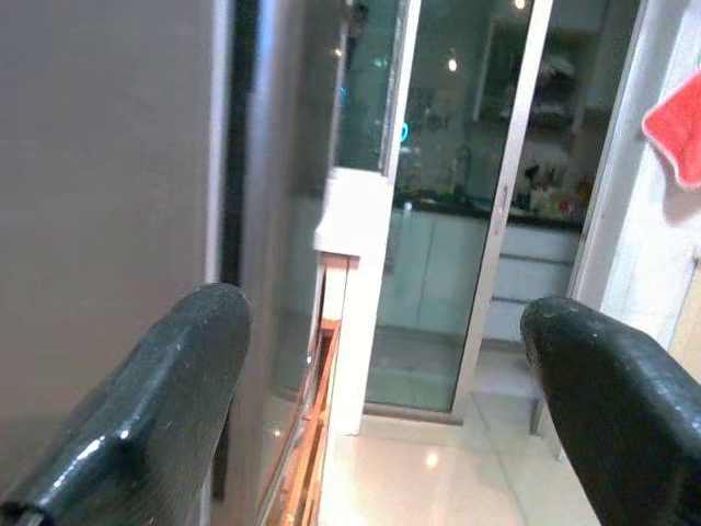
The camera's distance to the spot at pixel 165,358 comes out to 2.6 inches.
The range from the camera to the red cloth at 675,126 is 44.5 inches.
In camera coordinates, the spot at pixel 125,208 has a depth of 9.1 inches.
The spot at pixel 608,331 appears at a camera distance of 3.0 inches.
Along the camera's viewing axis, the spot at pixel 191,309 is 3.2 inches out.
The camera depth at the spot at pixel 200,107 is 8.4 inches.
